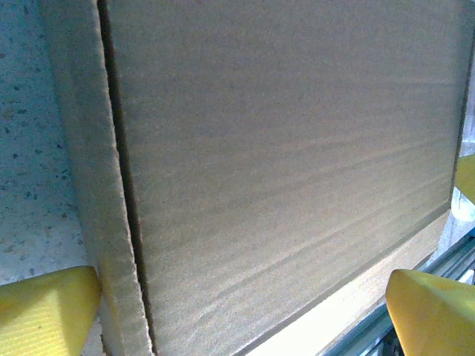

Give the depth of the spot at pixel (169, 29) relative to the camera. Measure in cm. 10.7 cm.
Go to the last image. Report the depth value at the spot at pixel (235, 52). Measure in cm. 12.6 cm.
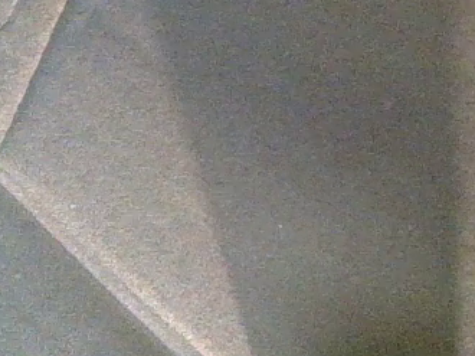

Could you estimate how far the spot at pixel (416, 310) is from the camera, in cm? 8.3 cm.
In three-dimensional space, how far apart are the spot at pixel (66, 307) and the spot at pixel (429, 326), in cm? 7.3 cm.
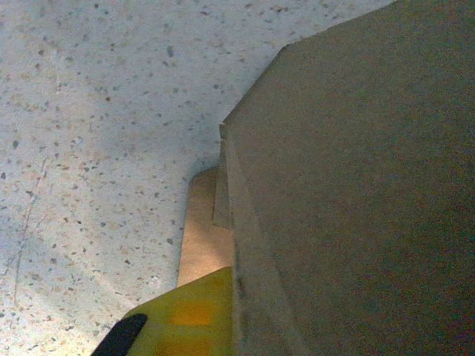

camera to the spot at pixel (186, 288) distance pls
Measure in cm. 7.5 cm.
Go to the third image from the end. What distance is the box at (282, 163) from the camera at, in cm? 15.4 cm.
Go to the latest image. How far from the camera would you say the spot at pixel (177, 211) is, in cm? 16.7 cm.
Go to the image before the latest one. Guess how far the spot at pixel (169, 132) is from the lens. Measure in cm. 10.4 cm.
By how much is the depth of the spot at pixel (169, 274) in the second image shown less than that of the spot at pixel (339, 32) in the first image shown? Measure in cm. 5.5 cm.
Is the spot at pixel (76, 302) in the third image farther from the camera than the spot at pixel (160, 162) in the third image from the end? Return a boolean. True
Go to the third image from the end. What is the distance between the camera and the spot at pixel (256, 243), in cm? 15.3 cm.
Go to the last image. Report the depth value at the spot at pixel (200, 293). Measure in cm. 7.2 cm.
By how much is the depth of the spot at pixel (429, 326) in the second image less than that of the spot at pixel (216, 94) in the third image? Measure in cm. 7.5 cm.
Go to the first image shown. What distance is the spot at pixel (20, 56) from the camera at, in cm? 9.8 cm.
